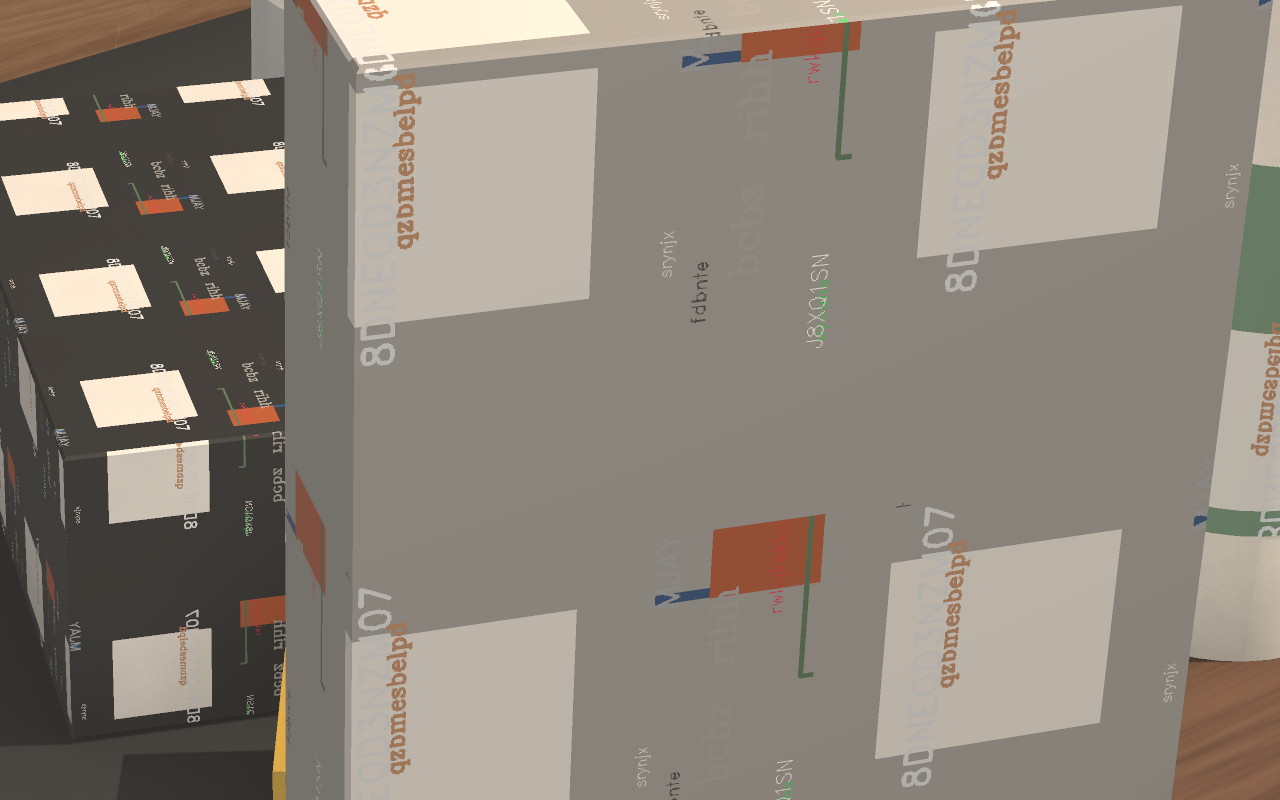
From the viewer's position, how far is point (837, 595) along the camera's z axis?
880 millimetres

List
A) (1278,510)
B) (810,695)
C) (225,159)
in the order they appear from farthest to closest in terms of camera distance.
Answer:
1. (225,159)
2. (1278,510)
3. (810,695)

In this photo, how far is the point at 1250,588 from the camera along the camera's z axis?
111.9 cm

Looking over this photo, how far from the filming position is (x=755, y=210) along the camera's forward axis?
0.826m

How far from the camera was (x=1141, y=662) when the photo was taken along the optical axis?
0.917m

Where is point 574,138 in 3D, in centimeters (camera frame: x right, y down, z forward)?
(-1.3, -5.1, 80.5)

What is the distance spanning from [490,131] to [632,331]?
57mm

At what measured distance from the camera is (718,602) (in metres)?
0.871

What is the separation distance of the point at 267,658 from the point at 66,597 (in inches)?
2.27

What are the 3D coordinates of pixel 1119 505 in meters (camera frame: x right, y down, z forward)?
(0.103, 0.023, 0.893)

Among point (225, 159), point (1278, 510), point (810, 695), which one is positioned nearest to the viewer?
point (810, 695)

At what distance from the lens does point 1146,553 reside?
35.52 inches

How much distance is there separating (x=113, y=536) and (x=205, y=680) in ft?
0.173

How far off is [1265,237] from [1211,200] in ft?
0.685

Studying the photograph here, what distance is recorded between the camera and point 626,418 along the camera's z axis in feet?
2.758

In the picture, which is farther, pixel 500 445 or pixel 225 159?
pixel 225 159

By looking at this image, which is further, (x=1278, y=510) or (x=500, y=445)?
(x=1278, y=510)

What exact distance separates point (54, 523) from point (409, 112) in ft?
0.994

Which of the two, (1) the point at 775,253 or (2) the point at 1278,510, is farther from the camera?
(2) the point at 1278,510

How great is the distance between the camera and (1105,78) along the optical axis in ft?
2.749

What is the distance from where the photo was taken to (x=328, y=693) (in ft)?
2.864

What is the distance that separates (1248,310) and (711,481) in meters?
0.267

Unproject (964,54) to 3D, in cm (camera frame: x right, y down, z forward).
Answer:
(6.4, -6.9, 82.4)
